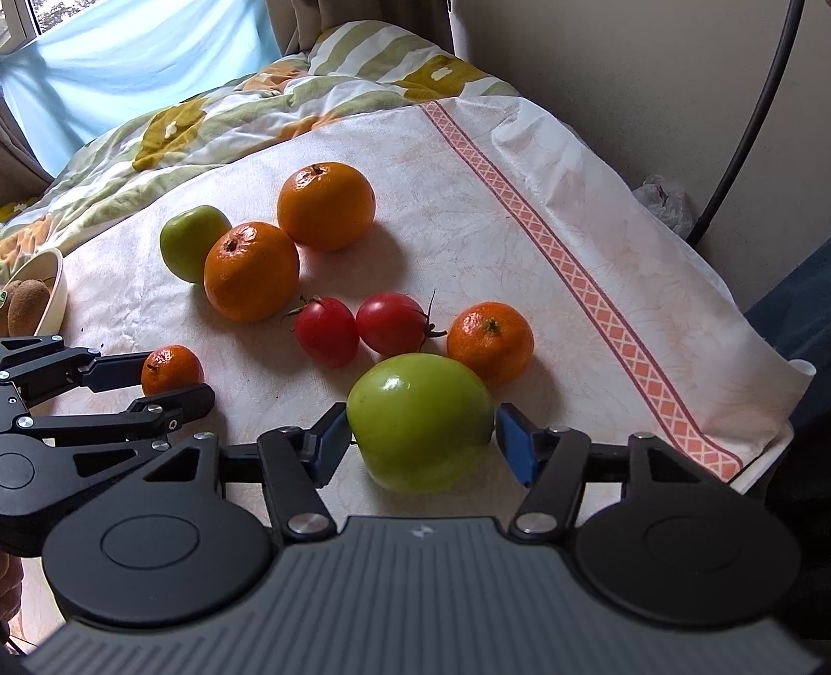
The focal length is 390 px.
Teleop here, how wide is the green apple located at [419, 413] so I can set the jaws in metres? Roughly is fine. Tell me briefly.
The width of the green apple located at [419, 413] is 0.05 m.

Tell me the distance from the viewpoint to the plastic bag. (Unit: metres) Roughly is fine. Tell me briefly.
The range from the camera to the plastic bag is 0.60 m.

